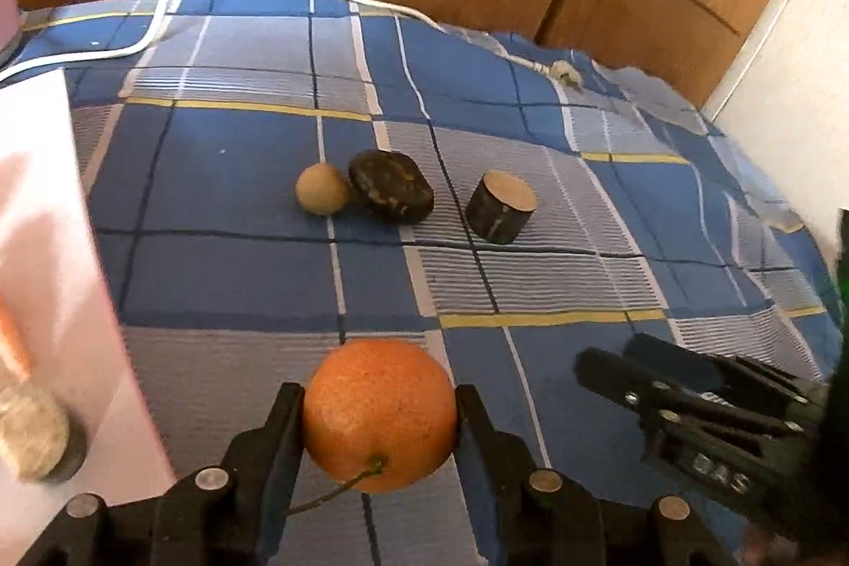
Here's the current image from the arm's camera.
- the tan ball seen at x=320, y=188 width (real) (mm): 26
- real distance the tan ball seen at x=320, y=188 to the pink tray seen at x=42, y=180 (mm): 151
